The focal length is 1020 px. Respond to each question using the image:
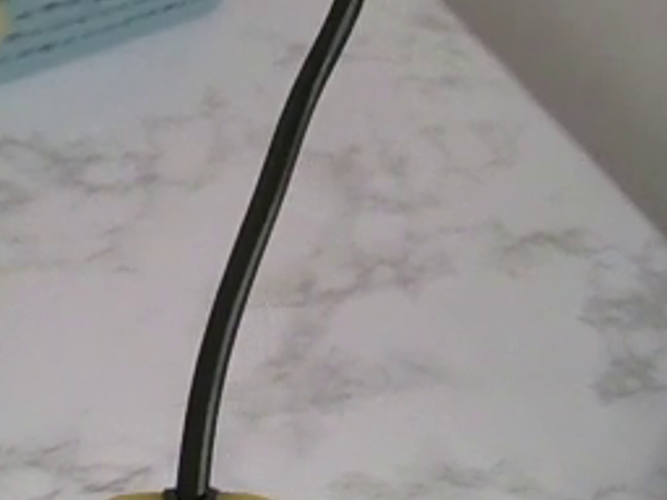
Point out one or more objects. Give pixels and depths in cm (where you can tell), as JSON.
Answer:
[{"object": "white marbled tabletop", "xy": [446, 298], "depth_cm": 55.5}, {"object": "thin black cable", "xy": [303, 115]}]

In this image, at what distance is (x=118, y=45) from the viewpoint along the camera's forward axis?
0.528 m

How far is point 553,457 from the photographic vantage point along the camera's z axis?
1.733ft

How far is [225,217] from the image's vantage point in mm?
497

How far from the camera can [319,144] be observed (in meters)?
0.573

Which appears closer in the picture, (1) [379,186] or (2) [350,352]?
(2) [350,352]

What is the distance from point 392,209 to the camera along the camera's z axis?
574 mm

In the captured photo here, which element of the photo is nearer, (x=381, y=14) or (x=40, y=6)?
(x=40, y=6)

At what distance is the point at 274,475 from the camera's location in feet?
1.392

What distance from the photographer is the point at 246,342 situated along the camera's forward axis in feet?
1.502

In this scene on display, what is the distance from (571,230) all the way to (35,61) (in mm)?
357

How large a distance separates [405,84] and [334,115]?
0.083m

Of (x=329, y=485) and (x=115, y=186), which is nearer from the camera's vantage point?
(x=329, y=485)

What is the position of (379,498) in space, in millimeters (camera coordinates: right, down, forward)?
(19, 107, 448)

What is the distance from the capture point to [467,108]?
68.4cm

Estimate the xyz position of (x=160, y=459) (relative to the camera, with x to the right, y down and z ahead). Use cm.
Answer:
(-6.9, 8.3, 39.7)

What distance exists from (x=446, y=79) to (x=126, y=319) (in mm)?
339

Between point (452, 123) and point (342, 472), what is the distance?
28.8 cm
